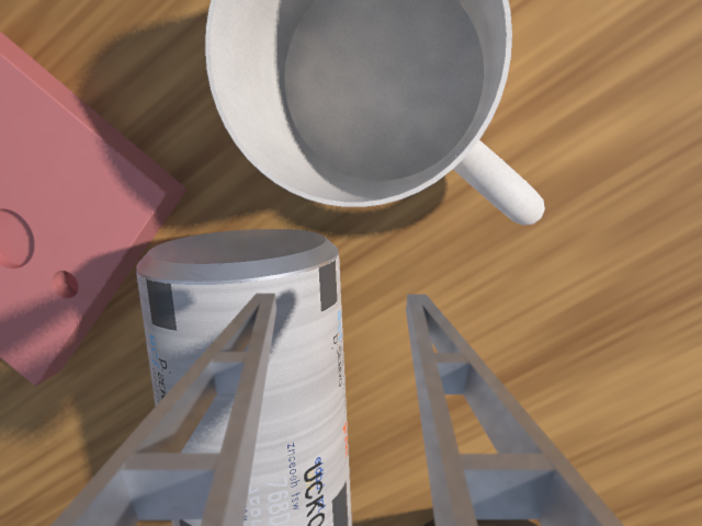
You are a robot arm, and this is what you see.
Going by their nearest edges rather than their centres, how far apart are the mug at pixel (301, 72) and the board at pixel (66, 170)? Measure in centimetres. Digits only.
5.2

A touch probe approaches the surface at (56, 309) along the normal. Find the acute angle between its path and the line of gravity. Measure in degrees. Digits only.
0

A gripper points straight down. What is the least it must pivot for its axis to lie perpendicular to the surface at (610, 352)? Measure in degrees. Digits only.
0

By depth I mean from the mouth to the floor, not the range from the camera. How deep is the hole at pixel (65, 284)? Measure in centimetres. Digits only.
0.9

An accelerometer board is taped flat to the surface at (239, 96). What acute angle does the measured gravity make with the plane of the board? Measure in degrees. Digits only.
0

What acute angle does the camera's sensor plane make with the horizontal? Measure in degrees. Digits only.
17

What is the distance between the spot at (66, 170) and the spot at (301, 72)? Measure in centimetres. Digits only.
9.7

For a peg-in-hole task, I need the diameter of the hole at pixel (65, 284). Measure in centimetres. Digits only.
1.2

